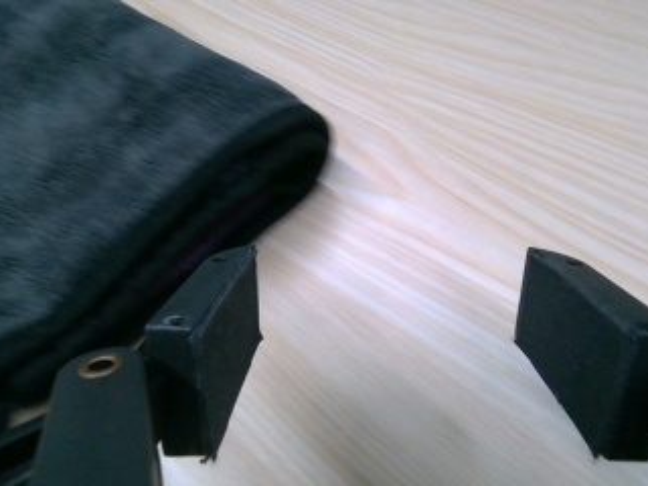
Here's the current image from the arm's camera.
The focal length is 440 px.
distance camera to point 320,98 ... 21.5 cm
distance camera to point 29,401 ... 12.7 cm
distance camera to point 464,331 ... 14.0 cm
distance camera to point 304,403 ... 12.9 cm
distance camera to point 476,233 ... 16.2 cm
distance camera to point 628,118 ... 19.7 cm
